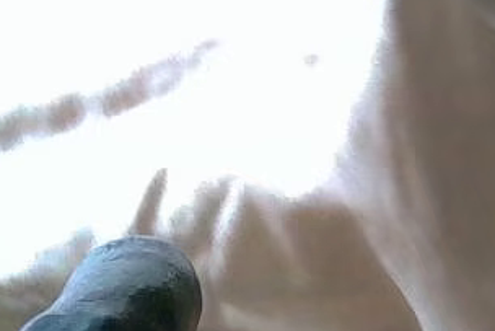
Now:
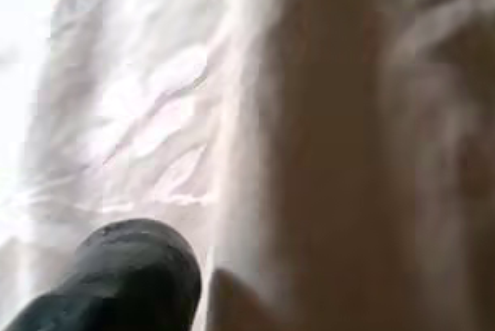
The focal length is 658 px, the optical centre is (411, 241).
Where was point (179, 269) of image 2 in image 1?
on the gripper
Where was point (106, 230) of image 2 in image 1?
on the gripper
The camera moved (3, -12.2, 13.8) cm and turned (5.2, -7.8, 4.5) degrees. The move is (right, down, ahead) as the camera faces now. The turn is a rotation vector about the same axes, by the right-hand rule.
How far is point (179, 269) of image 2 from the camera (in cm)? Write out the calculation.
In image 1: it moves with the camera, so can't triangulate
Depth ≈ 9.6 cm
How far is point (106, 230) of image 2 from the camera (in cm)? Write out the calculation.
In image 1: it moves with the camera, so can't triangulate
Depth ≈ 10.0 cm
